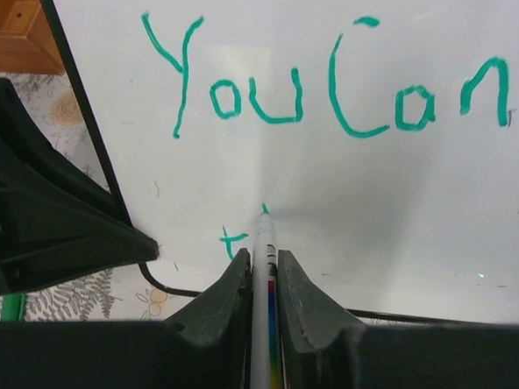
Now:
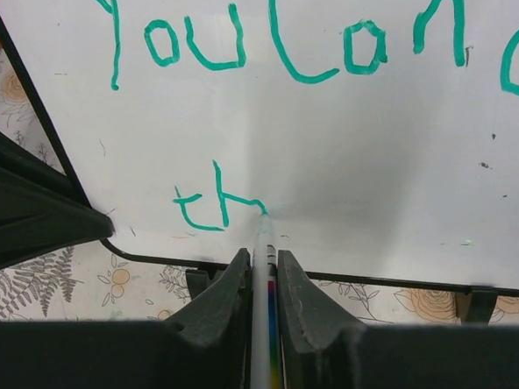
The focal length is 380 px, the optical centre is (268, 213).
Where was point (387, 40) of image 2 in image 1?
[435, 102]
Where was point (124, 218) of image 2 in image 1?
[168, 253]
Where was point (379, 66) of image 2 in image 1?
[427, 124]
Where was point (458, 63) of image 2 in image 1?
[501, 123]
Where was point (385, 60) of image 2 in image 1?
[433, 119]
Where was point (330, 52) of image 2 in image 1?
[383, 111]
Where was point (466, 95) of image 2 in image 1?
[507, 152]
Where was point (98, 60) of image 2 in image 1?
[164, 111]
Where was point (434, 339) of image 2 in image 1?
on the gripper
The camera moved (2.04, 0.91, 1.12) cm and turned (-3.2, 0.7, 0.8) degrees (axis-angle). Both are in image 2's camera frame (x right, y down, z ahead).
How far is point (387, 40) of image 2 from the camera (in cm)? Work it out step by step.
Match in image 1: (435, 102)
Lens distortion: small
Without the rotation = (435, 102) rotated by (3.2, -0.7, -0.8) degrees = (431, 77)
Disparity in x = 431 - 387 = 44 px
Pixels from centre = 431 - 268 = 163 px
Depth = (focal length * move right - pixels from centre * move ahead) / disparity = (380 * 2.04 - 163 * 1.12) / 44 = (775.2 - 182.56) / 44 = 592.64 / 44 = 13.5 cm
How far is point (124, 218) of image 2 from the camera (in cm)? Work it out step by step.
Match in image 1: (168, 253)
Lens distortion: small
Without the rotation = (168, 253) rotated by (3.2, -0.7, -0.8) degrees = (164, 233)
Disparity in x = 164 - 124 = 40 px
Pixels from centre = 164 - 268 = -104 px
Depth = (focal length * move right - pixels from centre * move ahead) / disparity = (380 * 2.04 - (-104) * 1.12) / 40 = (775.2 - (-116.48)) / 40 = 891.68 / 40 = 22.3 cm
